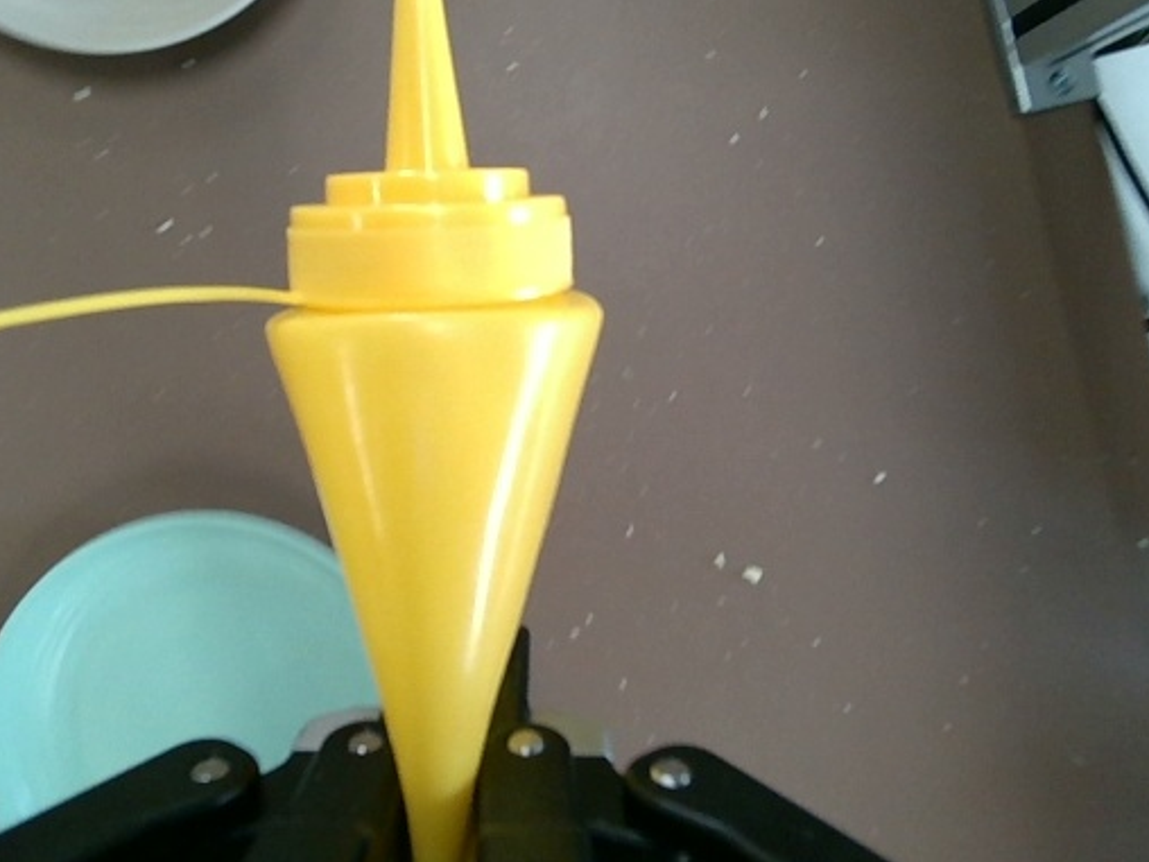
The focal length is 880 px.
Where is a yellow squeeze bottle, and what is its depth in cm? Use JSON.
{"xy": [437, 345], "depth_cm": 10.3}
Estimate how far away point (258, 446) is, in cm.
40.7
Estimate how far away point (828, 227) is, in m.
0.420
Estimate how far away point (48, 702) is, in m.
0.396
